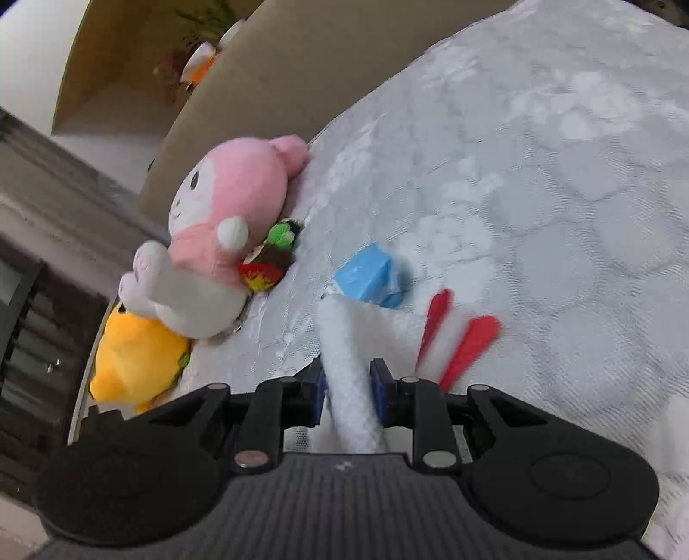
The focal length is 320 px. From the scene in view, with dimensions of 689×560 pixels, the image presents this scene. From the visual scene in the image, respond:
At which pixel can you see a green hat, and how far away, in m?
(280, 234), 0.489 m

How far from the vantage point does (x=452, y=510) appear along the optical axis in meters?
0.042

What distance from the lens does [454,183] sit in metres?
0.309

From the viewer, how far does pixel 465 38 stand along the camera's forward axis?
43.6cm

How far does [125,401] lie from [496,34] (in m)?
1.074

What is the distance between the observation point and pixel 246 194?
1.661 ft

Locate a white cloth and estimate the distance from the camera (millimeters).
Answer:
(345, 362), 125 millimeters

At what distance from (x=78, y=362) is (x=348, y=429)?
1.998m

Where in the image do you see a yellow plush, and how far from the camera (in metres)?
(134, 358), 0.571 metres

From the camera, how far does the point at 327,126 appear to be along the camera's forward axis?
70.3 cm

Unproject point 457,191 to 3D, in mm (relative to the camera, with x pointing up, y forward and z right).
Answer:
(102, 301, 115)

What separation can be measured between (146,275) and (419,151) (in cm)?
40.6

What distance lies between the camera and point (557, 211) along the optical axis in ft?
0.679

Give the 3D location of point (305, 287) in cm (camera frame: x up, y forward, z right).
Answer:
(0.6, 43.2, -5.2)

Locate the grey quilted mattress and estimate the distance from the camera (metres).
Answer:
(559,214), 0.205 metres

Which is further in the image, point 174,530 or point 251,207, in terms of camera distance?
point 251,207

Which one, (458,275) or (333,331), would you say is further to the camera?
(458,275)

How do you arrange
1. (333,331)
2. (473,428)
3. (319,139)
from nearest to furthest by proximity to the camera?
(473,428) < (333,331) < (319,139)

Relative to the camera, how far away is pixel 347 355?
128 millimetres

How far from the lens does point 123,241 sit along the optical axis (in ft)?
5.136

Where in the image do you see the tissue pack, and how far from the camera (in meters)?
(369, 277), 0.270 meters

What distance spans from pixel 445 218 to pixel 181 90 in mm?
1159
